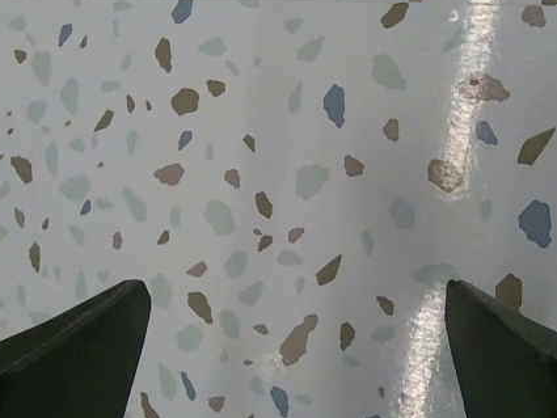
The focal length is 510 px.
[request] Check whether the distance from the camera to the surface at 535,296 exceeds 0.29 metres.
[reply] no
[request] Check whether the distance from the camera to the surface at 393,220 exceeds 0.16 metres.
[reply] yes
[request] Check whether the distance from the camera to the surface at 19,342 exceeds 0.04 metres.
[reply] yes
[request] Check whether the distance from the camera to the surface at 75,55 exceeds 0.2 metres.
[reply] yes
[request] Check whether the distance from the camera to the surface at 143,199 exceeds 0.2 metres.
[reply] yes
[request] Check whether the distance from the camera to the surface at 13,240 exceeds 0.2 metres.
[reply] yes
